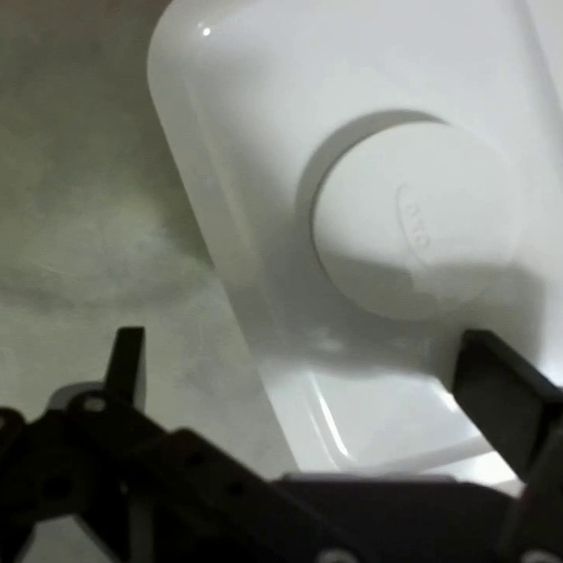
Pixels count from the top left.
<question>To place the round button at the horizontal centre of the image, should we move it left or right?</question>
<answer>Left</answer>
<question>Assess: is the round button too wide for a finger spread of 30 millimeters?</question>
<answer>Yes</answer>
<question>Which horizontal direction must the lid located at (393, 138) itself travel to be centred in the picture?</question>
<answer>Left</answer>
